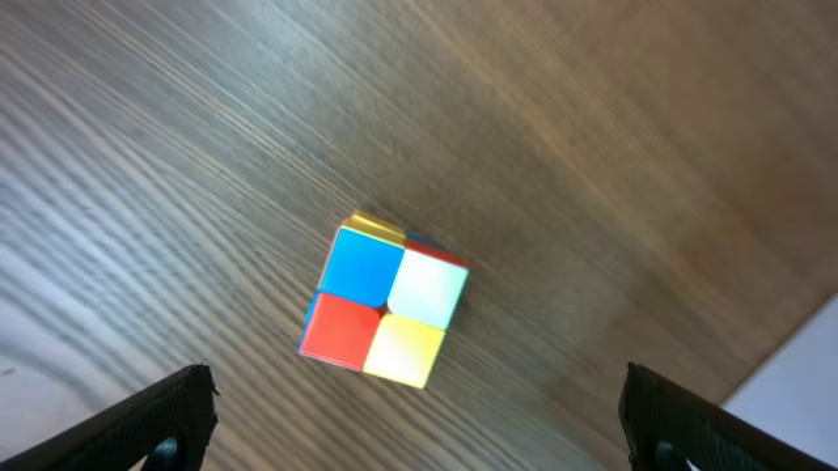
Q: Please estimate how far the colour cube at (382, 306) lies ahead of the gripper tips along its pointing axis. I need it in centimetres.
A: Roughly 5.8 cm ahead of the tips.
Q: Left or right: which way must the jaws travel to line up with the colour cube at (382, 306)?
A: Going by the photo, left.
